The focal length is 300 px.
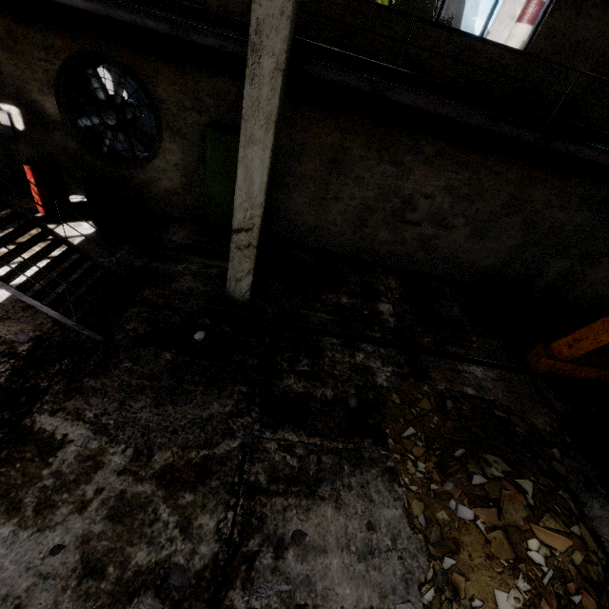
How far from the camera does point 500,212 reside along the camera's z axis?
307 inches

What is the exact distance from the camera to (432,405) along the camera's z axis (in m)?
5.21

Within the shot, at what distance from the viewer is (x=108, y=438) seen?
12.1 feet

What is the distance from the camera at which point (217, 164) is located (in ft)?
22.3

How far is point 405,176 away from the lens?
24.0 ft

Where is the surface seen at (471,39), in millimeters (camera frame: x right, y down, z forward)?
(3177, -5042, 5793)

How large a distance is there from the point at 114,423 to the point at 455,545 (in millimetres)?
4351

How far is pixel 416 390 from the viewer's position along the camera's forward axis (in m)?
5.39

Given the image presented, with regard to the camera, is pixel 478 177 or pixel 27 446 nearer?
pixel 27 446

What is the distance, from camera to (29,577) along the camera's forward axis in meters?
2.70

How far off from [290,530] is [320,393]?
189cm

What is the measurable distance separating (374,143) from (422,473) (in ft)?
21.5

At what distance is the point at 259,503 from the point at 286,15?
18.3 ft

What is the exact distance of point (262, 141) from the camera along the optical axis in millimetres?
4242

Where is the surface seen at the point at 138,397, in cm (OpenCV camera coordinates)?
(-227, 127, 416)

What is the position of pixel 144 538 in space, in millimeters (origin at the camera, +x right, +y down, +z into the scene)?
(-1619, 2359, 3074)

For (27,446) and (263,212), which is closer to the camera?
(27,446)

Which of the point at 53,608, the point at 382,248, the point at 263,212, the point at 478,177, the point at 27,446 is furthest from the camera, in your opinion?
the point at 382,248

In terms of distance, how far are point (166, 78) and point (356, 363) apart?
692 centimetres

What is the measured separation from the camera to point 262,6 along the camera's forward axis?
3.39 m

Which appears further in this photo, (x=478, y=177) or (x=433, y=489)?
(x=478, y=177)

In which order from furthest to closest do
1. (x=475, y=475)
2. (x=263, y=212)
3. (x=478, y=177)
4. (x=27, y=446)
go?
(x=478, y=177) > (x=263, y=212) > (x=475, y=475) > (x=27, y=446)

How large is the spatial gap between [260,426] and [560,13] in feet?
28.8
